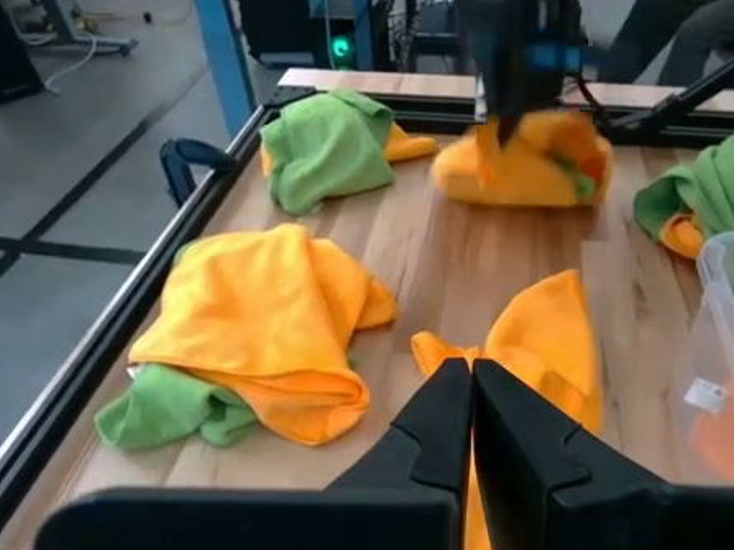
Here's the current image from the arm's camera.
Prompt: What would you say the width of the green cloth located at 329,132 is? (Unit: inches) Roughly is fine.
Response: roughly 6 inches

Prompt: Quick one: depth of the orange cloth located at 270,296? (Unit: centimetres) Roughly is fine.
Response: It's about 45 centimetres away.

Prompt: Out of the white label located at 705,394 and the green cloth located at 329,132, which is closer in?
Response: Pretty sure it's the white label.

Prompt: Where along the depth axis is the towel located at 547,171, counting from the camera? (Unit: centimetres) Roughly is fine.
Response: It's 56 centimetres away.

